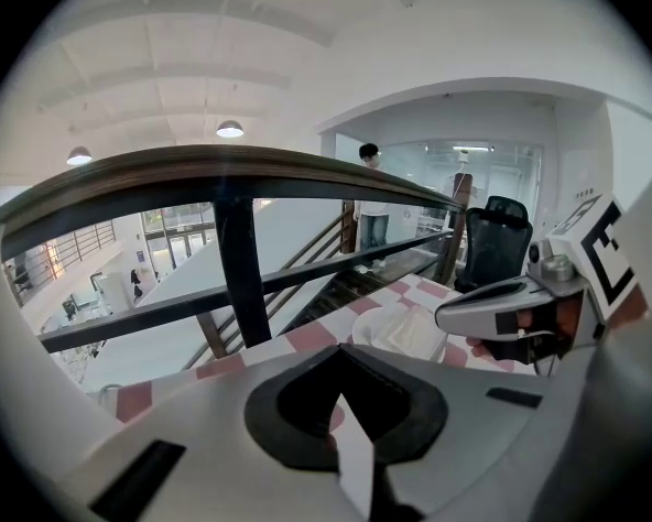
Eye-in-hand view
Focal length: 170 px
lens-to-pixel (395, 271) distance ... 2.24 metres
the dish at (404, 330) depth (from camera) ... 0.16 metres
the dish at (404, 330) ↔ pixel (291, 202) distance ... 1.88 metres
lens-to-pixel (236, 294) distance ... 0.27 metres
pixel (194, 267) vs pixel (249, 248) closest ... Pixel (249, 248)
